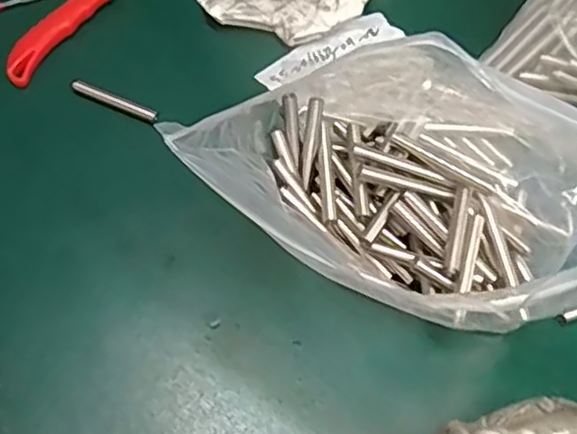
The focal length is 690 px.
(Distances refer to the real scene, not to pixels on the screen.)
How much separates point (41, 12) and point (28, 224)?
0.158 m

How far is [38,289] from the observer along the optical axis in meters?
0.357

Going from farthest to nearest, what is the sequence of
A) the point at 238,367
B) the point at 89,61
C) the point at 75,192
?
the point at 89,61 > the point at 75,192 > the point at 238,367

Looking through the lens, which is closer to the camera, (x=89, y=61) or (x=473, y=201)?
(x=473, y=201)

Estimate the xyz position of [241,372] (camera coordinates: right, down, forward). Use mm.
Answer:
(-24, 75, 344)

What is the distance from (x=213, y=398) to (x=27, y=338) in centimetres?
9.9

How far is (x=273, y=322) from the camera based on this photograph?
0.353 meters

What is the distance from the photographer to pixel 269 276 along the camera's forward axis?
36.4 centimetres

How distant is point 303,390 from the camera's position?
1.120 feet

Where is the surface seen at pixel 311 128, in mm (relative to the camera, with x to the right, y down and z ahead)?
(12, -47, 366)

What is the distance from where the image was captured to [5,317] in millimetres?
349

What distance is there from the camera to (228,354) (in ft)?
1.140

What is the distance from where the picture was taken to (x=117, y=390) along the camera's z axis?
1.108 feet

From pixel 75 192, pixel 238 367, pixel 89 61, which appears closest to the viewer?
pixel 238 367

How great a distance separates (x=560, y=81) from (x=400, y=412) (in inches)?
8.20

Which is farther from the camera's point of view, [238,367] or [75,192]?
[75,192]

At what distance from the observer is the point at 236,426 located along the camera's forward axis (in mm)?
331

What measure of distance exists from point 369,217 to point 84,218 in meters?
0.156

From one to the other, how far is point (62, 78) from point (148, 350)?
7.35 inches

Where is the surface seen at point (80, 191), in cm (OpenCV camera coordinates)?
(-12.0, -1.4, 38.6)

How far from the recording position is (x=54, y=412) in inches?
13.00
